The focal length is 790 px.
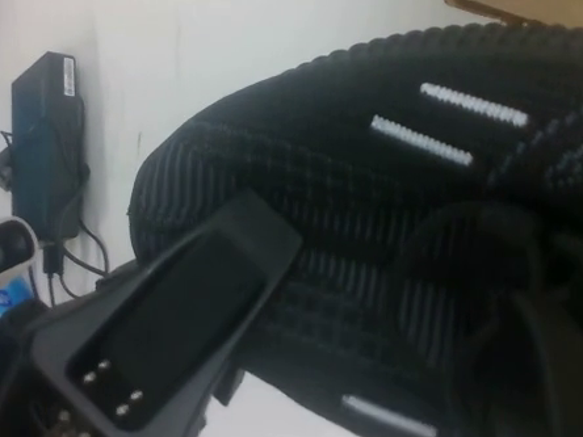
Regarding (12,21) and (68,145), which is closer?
(68,145)

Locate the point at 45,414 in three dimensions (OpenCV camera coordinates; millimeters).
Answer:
(-65, 52, 209)

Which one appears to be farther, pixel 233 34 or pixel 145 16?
pixel 145 16

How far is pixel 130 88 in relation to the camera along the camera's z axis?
0.769 meters

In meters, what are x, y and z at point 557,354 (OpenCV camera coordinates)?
(0.032, 0.016, 0.098)

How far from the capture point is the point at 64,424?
20.7cm

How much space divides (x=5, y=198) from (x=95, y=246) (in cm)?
24.4

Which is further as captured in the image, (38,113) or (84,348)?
(38,113)

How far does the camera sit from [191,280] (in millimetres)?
212

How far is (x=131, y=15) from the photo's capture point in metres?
0.771

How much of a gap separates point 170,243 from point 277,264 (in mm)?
38

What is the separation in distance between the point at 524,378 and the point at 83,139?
0.777 m

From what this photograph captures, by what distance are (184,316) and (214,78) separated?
478mm

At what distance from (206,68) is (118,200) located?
0.180m

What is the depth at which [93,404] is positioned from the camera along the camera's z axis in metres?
0.205

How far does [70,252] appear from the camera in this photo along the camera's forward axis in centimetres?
84.8

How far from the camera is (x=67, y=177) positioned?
31.65 inches

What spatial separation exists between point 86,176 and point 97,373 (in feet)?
2.087

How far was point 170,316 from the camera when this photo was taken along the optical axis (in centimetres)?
21.2

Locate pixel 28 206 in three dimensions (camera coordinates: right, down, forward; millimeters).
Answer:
(-280, -13, 832)

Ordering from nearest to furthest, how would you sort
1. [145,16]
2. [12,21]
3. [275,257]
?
1. [275,257]
2. [145,16]
3. [12,21]

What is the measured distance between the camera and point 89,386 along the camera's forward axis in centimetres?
20.8

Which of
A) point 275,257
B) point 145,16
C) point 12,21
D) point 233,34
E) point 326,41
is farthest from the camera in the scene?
point 12,21
